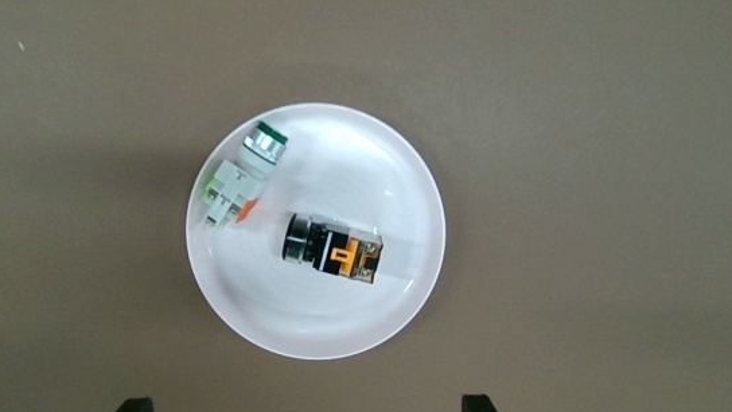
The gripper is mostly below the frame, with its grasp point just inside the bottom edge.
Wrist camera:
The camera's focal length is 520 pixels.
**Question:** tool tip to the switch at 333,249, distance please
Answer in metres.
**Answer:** about 0.191 metres

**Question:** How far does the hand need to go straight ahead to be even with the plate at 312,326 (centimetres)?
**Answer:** about 22.6 centimetres

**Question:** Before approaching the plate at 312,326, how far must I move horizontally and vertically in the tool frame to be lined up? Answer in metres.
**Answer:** 0.009 metres to the left, then 0.050 metres down

